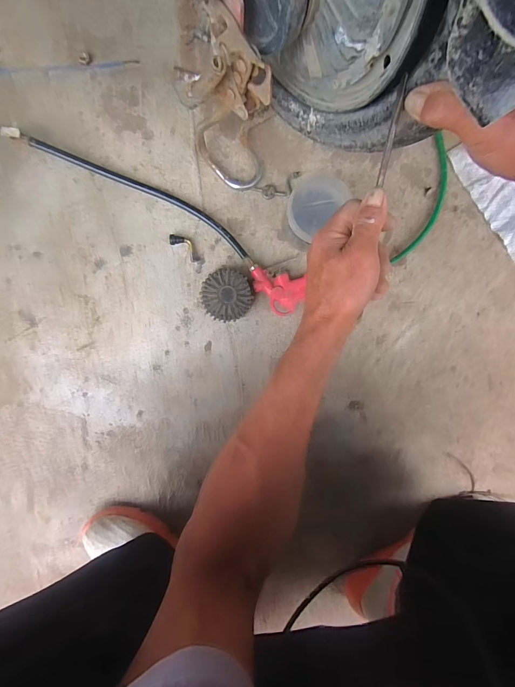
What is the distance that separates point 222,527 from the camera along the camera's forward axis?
0.255 metres

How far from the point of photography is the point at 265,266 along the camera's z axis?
18.34 inches

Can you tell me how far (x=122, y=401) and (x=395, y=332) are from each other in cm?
42.0

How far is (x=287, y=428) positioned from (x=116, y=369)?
290mm

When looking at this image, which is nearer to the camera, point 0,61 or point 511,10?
point 511,10

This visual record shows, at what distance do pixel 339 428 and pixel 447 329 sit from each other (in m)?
0.230

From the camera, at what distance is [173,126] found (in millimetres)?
446

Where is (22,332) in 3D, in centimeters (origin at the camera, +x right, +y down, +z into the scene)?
(-32.1, -1.4, 43.8)

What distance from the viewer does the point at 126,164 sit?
438 mm

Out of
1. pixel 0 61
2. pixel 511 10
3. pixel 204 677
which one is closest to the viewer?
pixel 511 10

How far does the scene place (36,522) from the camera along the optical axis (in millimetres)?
499

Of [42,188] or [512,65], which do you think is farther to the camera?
[42,188]

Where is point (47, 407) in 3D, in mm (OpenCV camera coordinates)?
(-296, 90, 454)

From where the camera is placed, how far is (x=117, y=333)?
17.79 inches

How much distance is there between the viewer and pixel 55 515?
493 mm

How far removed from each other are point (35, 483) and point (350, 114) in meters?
0.630

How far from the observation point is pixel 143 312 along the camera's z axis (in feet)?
1.482

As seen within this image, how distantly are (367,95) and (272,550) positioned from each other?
402 millimetres

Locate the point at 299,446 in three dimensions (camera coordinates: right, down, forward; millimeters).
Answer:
(37, 92, 287)

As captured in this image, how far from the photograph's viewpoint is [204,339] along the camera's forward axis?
466 mm

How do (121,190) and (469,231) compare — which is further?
(469,231)

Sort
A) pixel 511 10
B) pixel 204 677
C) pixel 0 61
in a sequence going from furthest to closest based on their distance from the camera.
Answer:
pixel 0 61, pixel 204 677, pixel 511 10

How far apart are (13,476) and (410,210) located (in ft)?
2.319
